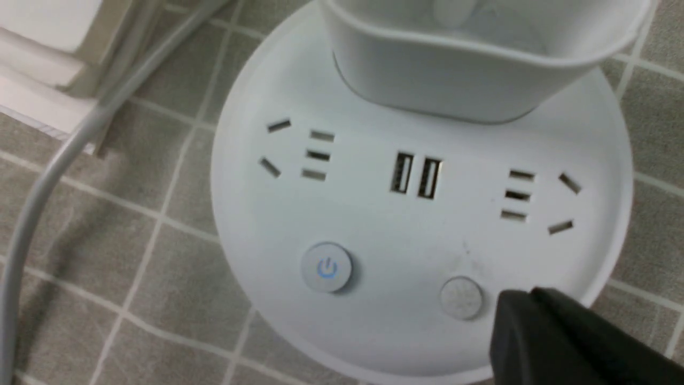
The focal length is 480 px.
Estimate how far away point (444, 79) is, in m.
0.117
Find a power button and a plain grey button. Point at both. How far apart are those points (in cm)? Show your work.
Power button: at (326, 267), depth ≈ 14.8 cm
Plain grey button: at (460, 298), depth ≈ 14.6 cm
Offset across the image ≈ 4.2 cm
Depth offset = 14.8 - 14.6 = 0.2 cm
Straight-line distance = √(offset across the image² + depth offset²) = √(4.2² + 0.2²) = 4.2 cm
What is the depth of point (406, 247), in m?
0.149
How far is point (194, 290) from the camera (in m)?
0.183
